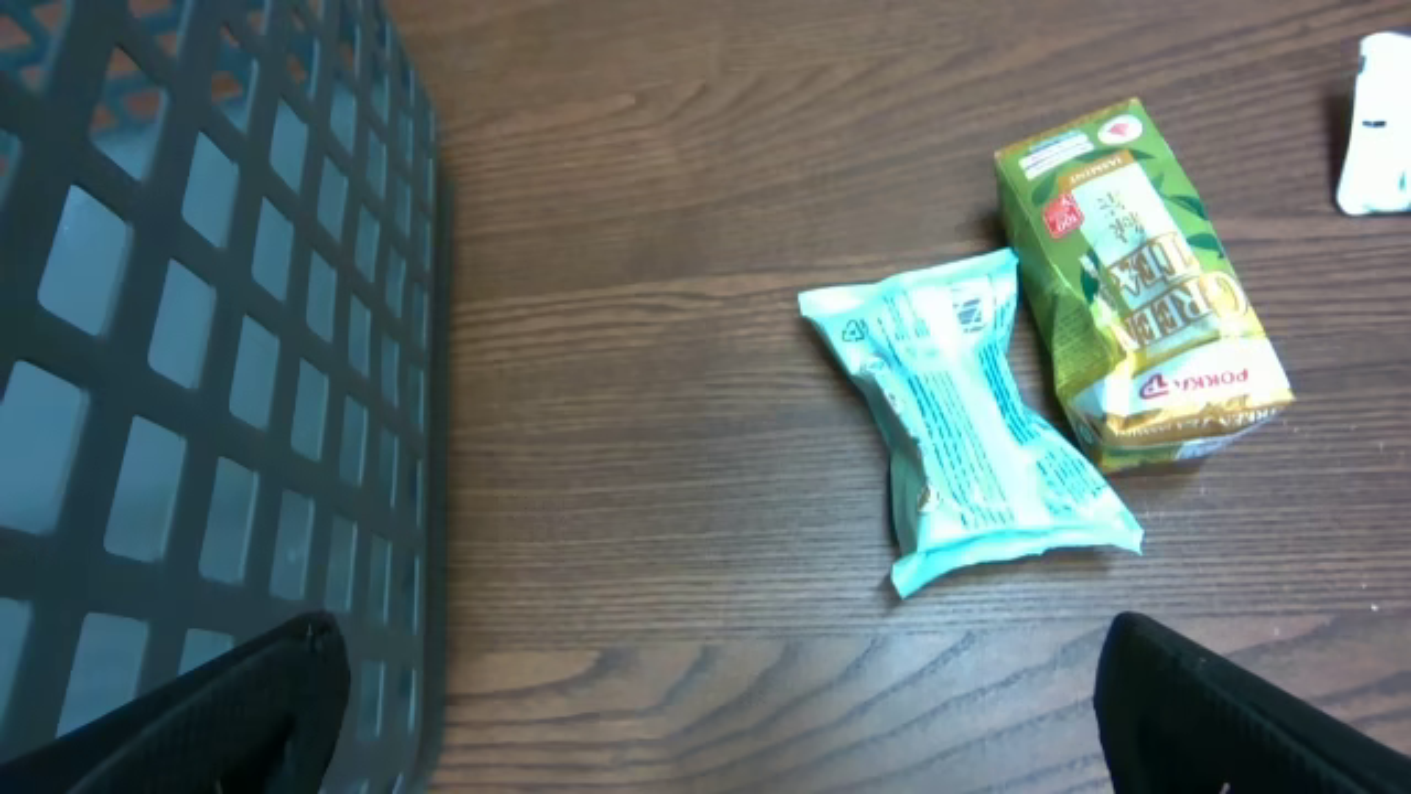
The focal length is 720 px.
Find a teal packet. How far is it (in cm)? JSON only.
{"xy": [1002, 497], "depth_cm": 23.7}
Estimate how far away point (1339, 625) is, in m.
0.24
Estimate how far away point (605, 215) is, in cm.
35.7
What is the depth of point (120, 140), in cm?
13.9
